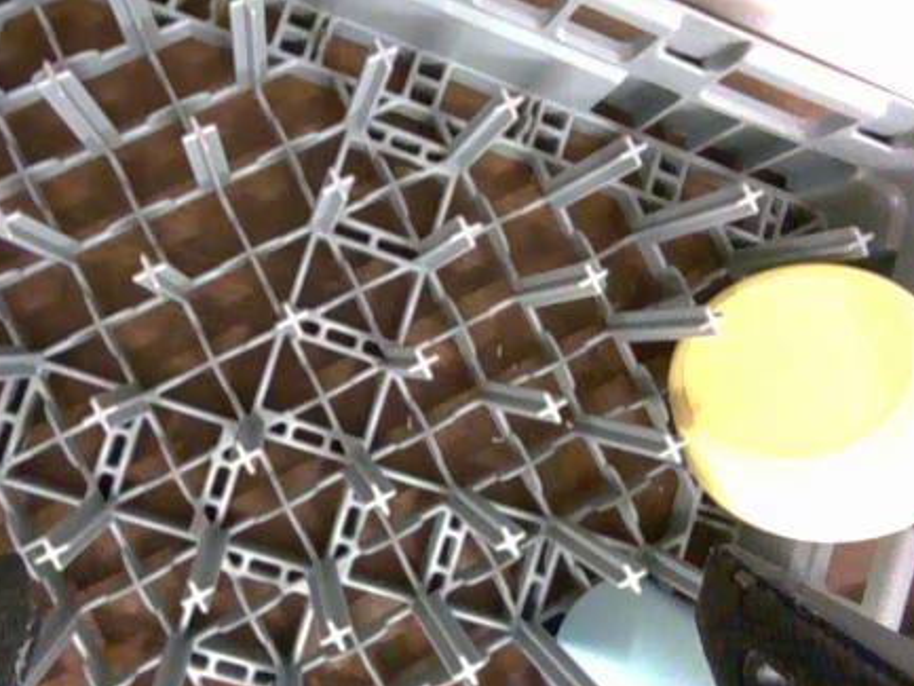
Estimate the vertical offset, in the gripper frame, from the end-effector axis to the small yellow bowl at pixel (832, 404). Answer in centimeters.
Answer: down: 6.0 cm
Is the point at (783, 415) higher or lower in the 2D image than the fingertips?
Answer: higher
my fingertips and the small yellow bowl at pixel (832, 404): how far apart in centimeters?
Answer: 23.6 cm
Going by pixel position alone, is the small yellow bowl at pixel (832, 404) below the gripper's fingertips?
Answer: no
